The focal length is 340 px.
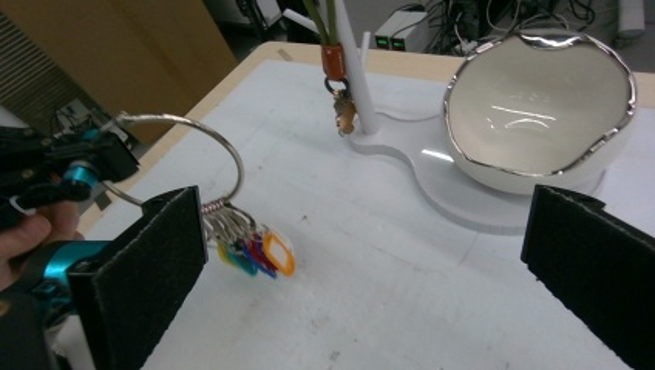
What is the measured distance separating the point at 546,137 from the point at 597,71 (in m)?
0.07

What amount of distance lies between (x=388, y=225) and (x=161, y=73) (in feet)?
5.81

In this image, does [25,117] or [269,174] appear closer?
[269,174]

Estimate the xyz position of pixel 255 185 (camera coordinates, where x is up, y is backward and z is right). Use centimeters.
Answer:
(-0.2, -42.7, -9.1)

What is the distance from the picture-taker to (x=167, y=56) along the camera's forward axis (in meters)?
1.70

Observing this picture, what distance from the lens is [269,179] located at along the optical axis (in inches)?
16.80

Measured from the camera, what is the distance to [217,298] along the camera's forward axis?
1.129 feet

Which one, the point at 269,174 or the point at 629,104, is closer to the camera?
the point at 629,104

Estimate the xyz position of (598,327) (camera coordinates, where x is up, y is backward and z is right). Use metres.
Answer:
(-0.031, -0.072, 0.058)

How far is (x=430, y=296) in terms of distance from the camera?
0.914 feet

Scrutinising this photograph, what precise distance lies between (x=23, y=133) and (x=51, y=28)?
157.4 centimetres

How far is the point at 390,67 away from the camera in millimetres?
513

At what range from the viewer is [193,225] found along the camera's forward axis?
8.4cm

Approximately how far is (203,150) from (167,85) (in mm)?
1490

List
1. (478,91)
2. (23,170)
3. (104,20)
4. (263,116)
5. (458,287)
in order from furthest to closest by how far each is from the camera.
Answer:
(104,20)
(263,116)
(478,91)
(458,287)
(23,170)

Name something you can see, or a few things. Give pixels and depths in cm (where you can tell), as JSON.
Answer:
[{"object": "white stand", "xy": [410, 158], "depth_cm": 35.5}, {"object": "metal key ring", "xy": [203, 145]}, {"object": "upright post", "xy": [351, 70], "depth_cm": 33.0}]

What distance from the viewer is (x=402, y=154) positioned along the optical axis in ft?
1.20

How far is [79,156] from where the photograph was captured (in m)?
0.19
